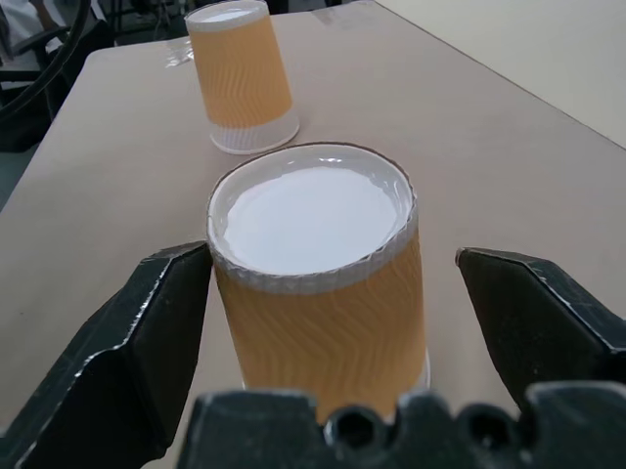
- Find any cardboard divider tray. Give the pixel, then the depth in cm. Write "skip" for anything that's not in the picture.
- skip
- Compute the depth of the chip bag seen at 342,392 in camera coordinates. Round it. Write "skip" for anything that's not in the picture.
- skip
- Tell me the distance from the camera to the inverted tan paper cup seen at 319,293. Round it. Write "skip" for anything that's not in the picture.
- 8 cm.
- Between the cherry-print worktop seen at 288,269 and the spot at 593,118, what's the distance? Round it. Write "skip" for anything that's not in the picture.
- skip
